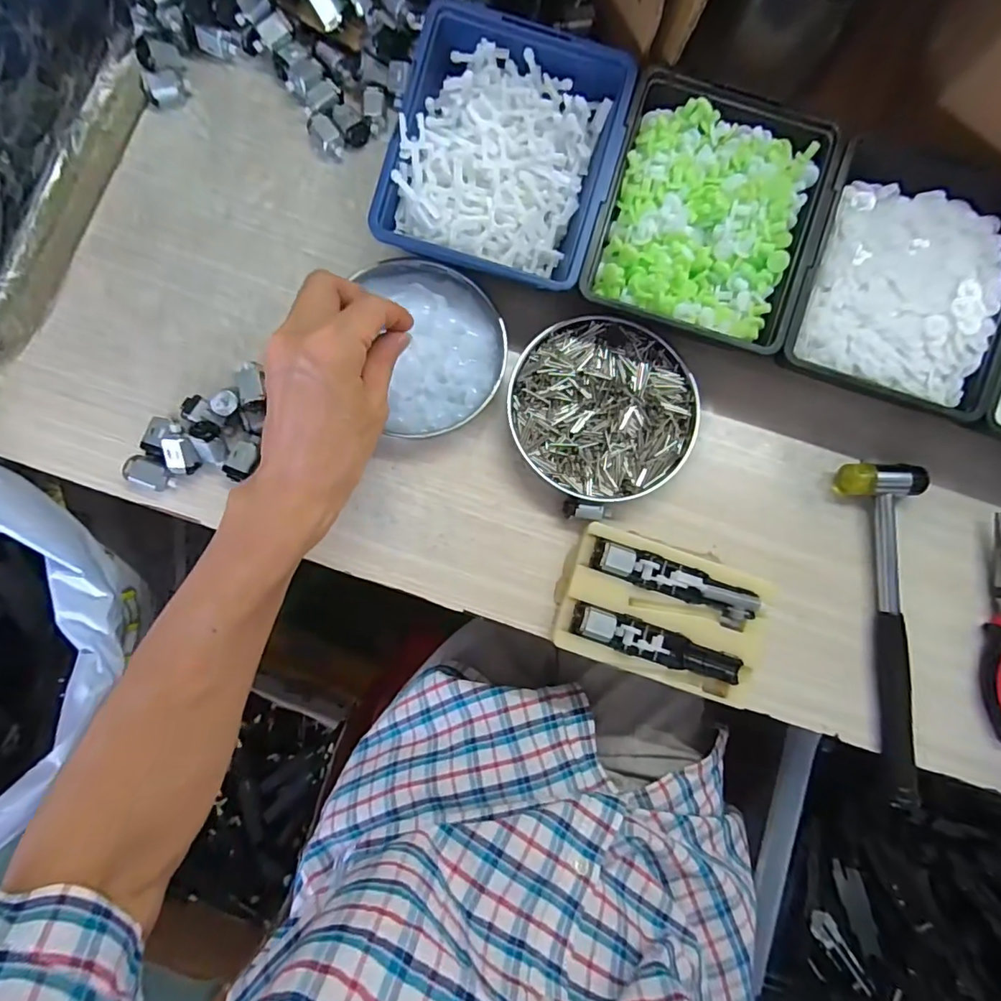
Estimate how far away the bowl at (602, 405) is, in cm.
37.8
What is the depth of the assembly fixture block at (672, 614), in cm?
35.9
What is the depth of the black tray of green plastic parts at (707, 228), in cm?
36.3
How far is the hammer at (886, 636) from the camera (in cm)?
37.1
